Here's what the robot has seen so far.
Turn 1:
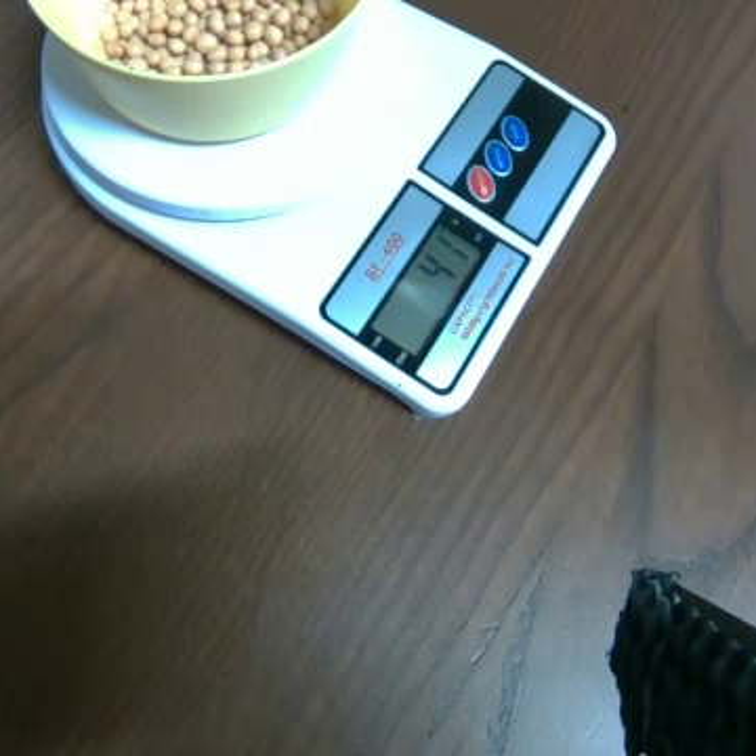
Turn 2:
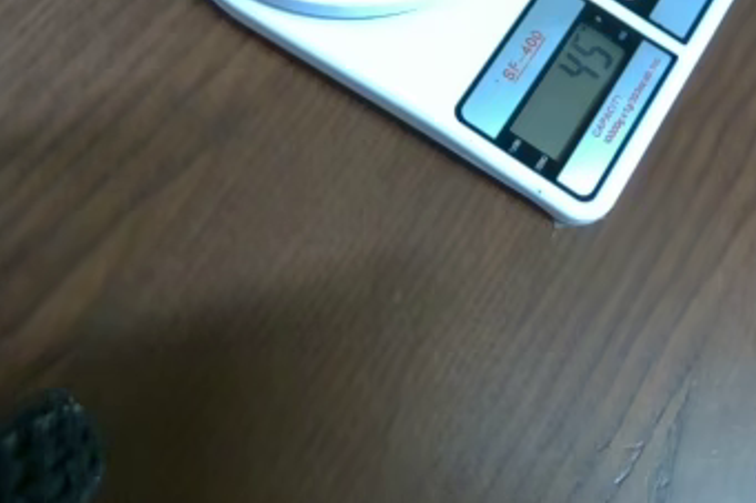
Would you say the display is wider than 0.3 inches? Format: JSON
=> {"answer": true}
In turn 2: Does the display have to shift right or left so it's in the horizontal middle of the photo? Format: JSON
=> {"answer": "left"}
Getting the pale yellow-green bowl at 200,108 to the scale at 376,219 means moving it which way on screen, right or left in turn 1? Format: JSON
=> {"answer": "right"}
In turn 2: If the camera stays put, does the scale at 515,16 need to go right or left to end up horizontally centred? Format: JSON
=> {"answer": "left"}
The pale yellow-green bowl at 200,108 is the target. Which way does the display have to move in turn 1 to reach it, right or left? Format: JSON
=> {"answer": "left"}
